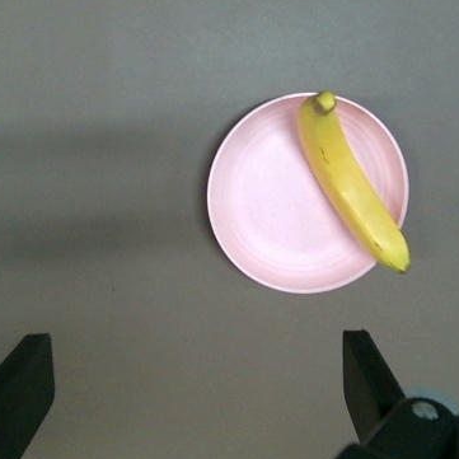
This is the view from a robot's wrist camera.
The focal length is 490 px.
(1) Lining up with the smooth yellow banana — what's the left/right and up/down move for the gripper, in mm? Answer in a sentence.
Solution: The end effector points straight at the smooth yellow banana after shifting 115 millimetres to the right and 11 millimetres up.
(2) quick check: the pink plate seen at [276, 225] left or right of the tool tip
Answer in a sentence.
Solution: In this image, the pink plate sits on the gripper's right.
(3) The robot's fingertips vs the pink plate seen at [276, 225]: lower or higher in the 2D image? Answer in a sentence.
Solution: The robot's fingertips are lower in the 2D image.
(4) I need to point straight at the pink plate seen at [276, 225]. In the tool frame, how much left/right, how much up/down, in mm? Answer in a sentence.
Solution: To line the gripper up with the pink plate seen at [276, 225] in its own frame, it should move 60 millimetres to the right and 43 millimetres down.
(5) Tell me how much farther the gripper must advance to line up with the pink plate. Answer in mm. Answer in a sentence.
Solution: The forward offset of the pink plate from the gripper's fingertips along the tool axis is 327 millimetres.
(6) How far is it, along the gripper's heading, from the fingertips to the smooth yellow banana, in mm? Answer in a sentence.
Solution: Moving straight along its axis, the tool tip reaches the level of the smooth yellow banana after 285 millimetres.
